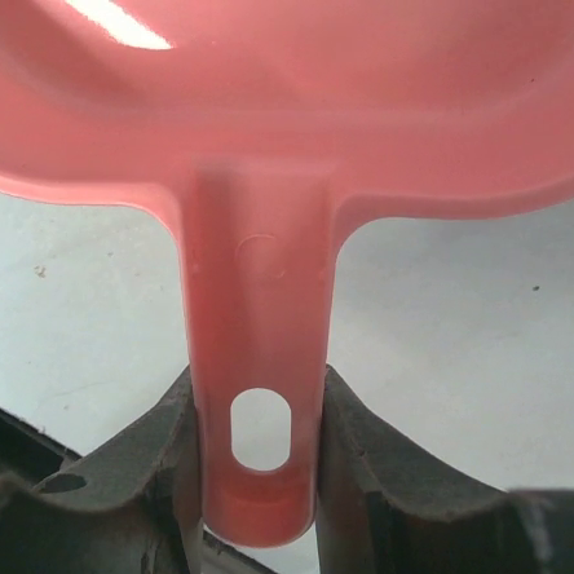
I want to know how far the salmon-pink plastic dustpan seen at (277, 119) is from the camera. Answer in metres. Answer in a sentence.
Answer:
The camera's distance to the salmon-pink plastic dustpan seen at (277, 119) comes out to 0.108 meters.
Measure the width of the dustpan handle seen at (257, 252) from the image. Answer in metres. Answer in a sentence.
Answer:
The dustpan handle seen at (257, 252) has a width of 0.026 meters.
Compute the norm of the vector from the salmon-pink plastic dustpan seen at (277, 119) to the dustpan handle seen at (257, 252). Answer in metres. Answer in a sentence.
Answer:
The actual distance between the salmon-pink plastic dustpan seen at (277, 119) and the dustpan handle seen at (257, 252) is close to 0.029 meters.
